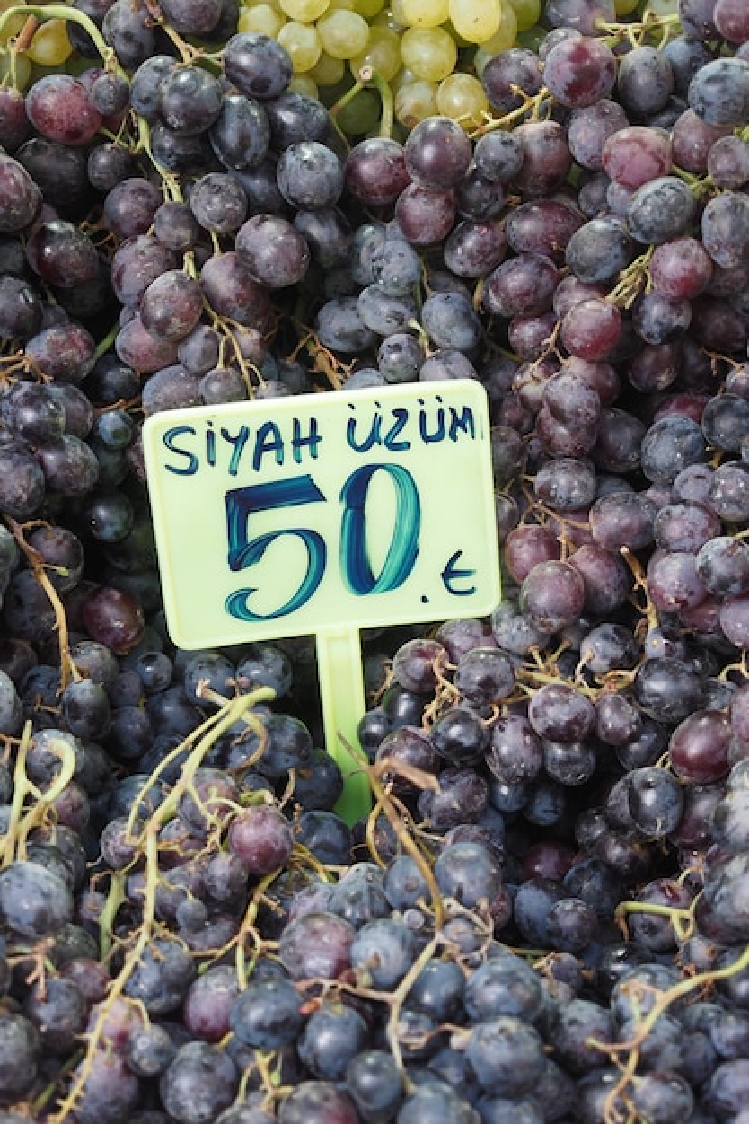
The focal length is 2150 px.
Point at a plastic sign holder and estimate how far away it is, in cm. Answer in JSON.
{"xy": [324, 526], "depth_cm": 69.8}
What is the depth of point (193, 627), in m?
0.696
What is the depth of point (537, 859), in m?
0.689
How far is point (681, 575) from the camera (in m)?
0.668
